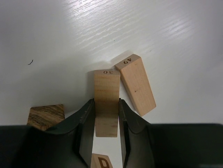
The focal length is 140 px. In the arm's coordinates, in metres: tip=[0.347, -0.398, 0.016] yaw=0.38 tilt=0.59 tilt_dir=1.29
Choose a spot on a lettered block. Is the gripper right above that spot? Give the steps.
Lettered block: at (100, 162)
Going straight down, the gripper lands at: (106, 101)
Offset right in the image: about -0.012 m
Offset up in the image: about -0.090 m
Image right, in the arm's axes = (cos(yaw), sin(yaw)) = (cos(0.38), sin(0.38)) = (0.929, 0.371)
Image up, in the arm's axes = (-sin(yaw), cos(yaw)) = (-0.371, 0.929)
Move = offset right * image right + offset up * image up = -0.012 * (0.929, 0.371) + (-0.090) * (-0.371, 0.929) = (0.022, -0.088) m
Target = tip + move = (0.347, -0.398) + (0.022, -0.088) = (0.369, -0.486) m
Distance to move = sqrt(0.022^2 + (-0.088)^2) = 0.091 m
Lined up (within 0.02 m)? 0.091 >= 0.02, so no
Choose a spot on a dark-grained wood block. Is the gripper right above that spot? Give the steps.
Dark-grained wood block: at (46, 116)
Going straight down, the gripper lands at: (106, 101)
Offset right in the image: about -0.060 m
Offset up in the image: about 0.003 m
Image right, in the arm's axes = (cos(yaw), sin(yaw)) = (cos(0.38), sin(0.38)) = (0.929, 0.371)
Image up, in the arm's axes = (-sin(yaw), cos(yaw)) = (-0.371, 0.929)
Move = offset right * image right + offset up * image up = -0.060 * (0.929, 0.371) + 0.003 * (-0.371, 0.929) = (-0.057, -0.019) m
Target = tip + move = (0.347, -0.398) + (-0.057, -0.019) = (0.290, -0.417) m
Distance to move = sqrt((-0.057)^2 + (-0.019)^2) = 0.060 m
Lined up (within 0.02 m)? 0.060 >= 0.02, so no
